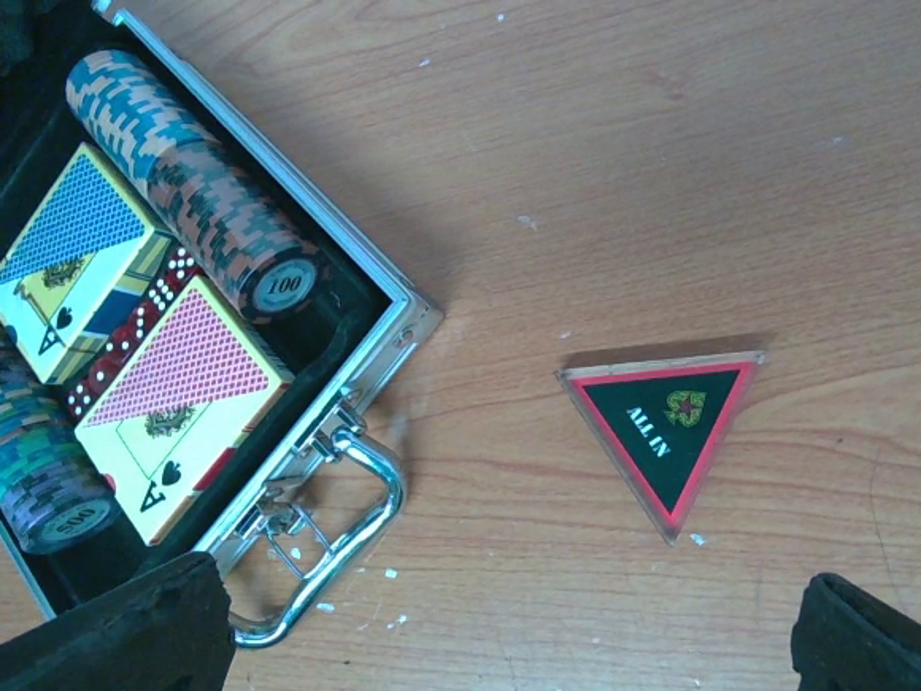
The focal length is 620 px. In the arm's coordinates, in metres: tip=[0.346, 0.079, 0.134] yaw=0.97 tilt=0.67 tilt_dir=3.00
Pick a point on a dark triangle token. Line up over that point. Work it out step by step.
Dark triangle token: pixel (661, 413)
Where the gripper would land: (639, 511)
Gap right in the picture ≈ 0.009 m
Gap up in the picture ≈ 0.033 m
Picture right, in the arm's axes = (cos(yaw), sin(yaw)) = (cos(0.97), sin(0.97)) = (0.565, 0.825)
Picture up, in the arm's axes = (-sin(yaw), cos(yaw)) = (-0.825, 0.565)
Move = gap right · picture right + gap up · picture up = 0.009 · (0.565, 0.825) + 0.033 · (-0.825, 0.565) = (-0.022, 0.026) m
Goal = tip + move = (0.346, 0.079) + (-0.022, 0.026) = (0.324, 0.105) m
Length of the move = √((-0.022)² + 0.026²) = 0.034 m
Lined up before the move (within 0.02 m)? 0.034 ≥ 0.02, so no
